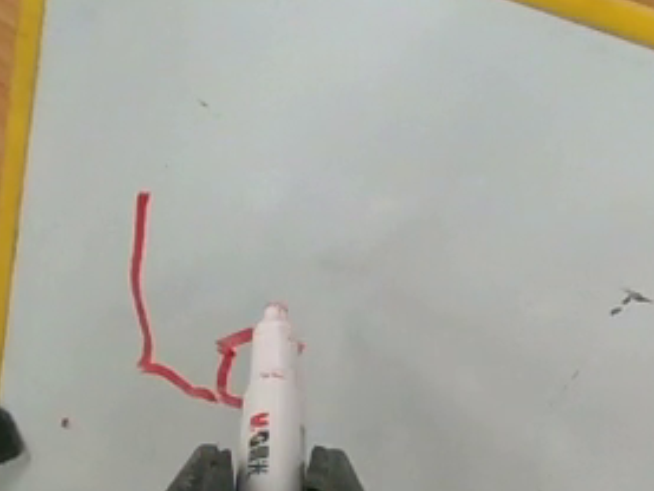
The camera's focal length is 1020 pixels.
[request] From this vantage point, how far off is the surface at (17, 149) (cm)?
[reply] The depth is 22.8 centimetres.
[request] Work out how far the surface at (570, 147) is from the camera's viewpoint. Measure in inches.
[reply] I'd estimate 7.5 inches.
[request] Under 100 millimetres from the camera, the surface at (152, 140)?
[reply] No.
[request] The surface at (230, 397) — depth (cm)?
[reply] Depth: 23.5 centimetres.
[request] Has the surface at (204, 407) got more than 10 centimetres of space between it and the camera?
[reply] Yes.
